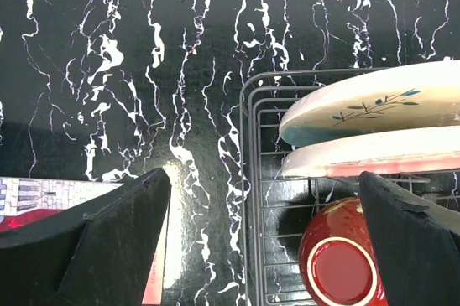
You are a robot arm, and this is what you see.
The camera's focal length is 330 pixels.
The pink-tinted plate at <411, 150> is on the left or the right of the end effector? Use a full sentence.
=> To bring the tool in line with the pink-tinted plate at <411, 150>, nudge it right.
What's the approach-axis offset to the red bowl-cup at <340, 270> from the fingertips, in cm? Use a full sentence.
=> Depth-wise, along the approach, the red bowl-cup at <340, 270> lies in front of the fingers by 0.8 cm.
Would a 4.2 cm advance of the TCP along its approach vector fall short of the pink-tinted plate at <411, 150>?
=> No.
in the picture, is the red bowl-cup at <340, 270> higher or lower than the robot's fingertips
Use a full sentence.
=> The red bowl-cup at <340, 270> is lower in the picture.
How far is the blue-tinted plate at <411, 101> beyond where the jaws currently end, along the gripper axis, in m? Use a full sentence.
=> The fingertips would draw level with the blue-tinted plate at <411, 101> after a forward move of 0.089 m.
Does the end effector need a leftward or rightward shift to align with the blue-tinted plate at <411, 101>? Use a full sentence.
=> In the photo, the blue-tinted plate at <411, 101> is found to the right of the gripper.
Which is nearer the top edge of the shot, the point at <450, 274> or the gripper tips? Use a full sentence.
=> The gripper tips are nearer the top of the shot than the point at <450, 274>.
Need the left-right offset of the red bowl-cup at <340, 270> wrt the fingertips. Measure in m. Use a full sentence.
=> The off-center distance of the red bowl-cup at <340, 270> from the gripper centerline is 0.060 m right.
